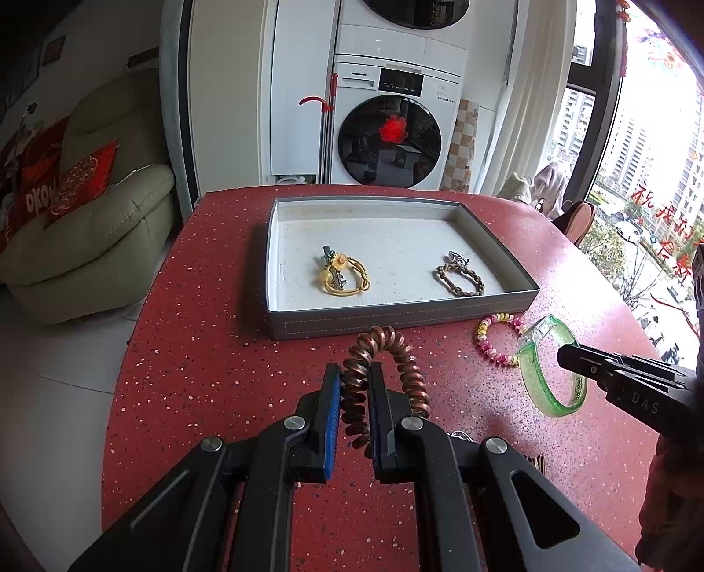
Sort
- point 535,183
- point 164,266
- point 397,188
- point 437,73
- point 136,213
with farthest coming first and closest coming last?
point 437,73 > point 535,183 > point 136,213 > point 397,188 > point 164,266

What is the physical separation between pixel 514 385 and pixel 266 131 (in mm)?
1249

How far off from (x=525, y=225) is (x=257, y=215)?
515mm

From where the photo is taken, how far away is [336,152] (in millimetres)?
1117

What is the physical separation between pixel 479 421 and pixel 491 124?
1.667 meters

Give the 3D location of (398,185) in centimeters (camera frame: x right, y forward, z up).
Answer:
(22.0, 127.3, 58.6)

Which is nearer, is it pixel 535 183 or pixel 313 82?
pixel 535 183

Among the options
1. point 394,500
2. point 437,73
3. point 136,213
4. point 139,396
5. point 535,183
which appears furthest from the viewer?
point 437,73

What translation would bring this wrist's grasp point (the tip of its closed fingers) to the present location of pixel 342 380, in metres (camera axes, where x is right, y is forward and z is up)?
(-0.005, -0.023, 0.002)

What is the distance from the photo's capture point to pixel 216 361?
20.7 centimetres

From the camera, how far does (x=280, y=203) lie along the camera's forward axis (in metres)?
0.348

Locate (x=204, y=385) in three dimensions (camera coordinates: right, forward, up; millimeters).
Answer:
(-123, 190, -69)

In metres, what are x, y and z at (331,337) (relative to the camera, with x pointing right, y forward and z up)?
(-0.020, 0.237, -0.032)

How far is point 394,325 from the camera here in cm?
24.3

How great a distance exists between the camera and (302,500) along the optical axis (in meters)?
0.140

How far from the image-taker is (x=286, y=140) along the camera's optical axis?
1.072 metres

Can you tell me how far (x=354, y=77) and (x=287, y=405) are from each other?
1.225 metres

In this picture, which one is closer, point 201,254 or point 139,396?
point 139,396

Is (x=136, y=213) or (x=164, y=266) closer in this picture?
(x=164, y=266)

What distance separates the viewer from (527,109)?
80.5cm

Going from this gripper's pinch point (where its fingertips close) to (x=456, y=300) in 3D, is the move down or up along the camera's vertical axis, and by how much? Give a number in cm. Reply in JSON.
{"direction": "up", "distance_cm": 3.5}

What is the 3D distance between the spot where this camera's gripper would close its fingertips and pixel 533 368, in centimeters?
10.9

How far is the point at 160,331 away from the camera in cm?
22.0

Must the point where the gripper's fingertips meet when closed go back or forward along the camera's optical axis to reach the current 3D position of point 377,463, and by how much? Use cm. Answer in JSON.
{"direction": "back", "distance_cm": 6.6}

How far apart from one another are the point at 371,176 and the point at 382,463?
1.334 meters

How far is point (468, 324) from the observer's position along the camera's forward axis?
0.262 metres

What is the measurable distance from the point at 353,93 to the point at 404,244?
999 millimetres
